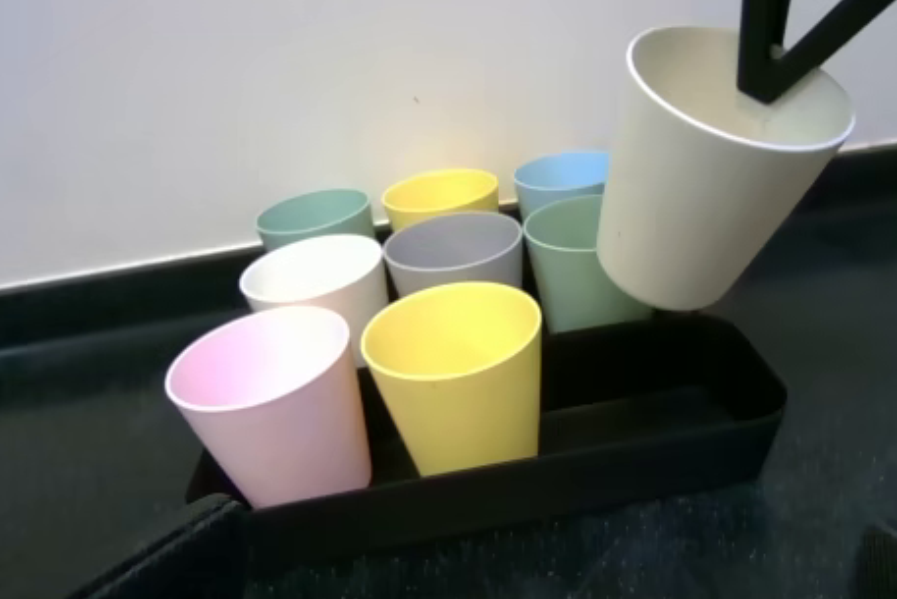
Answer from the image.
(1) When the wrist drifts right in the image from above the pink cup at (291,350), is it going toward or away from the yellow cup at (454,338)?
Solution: toward
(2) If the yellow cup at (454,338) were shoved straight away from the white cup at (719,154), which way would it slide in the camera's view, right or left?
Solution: left
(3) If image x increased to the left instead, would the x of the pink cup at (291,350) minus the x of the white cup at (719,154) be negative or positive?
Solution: positive
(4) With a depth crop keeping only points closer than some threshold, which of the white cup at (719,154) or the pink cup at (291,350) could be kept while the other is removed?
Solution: the white cup
